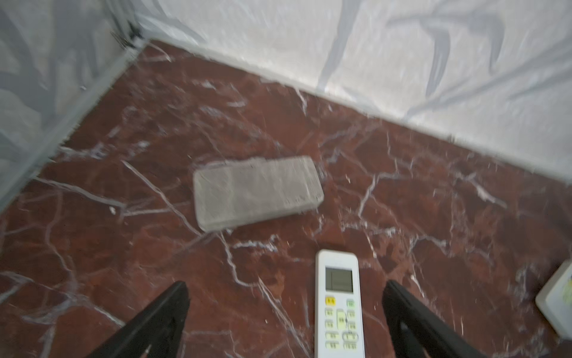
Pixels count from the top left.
Input: Is the grey block @ 257,191 less than 13 centimetres from the gripper's fingertips?
A. No
B. Yes
Output: A
